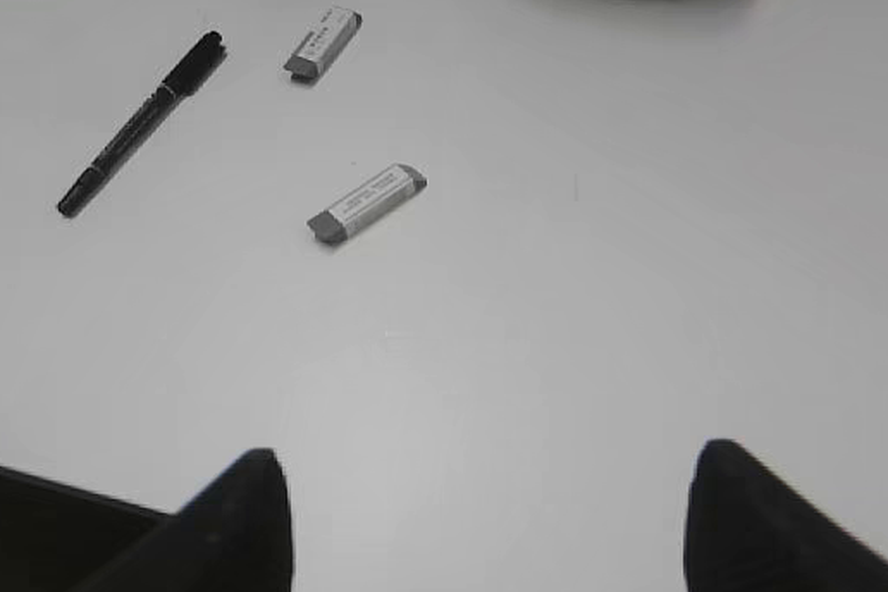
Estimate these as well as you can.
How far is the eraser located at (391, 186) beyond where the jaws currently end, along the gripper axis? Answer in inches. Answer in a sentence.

Along where the gripper points, the separation between its tips and the eraser located at (391, 186) is 12.4 inches.

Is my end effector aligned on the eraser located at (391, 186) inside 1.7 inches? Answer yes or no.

No

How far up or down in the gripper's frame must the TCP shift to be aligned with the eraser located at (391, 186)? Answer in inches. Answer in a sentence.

In the gripper's own frame, the vertical correction needed to align with the eraser located at (391, 186) is 1.3 inches down.

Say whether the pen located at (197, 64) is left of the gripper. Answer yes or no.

Yes

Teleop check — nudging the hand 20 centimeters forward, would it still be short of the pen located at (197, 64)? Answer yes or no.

Yes

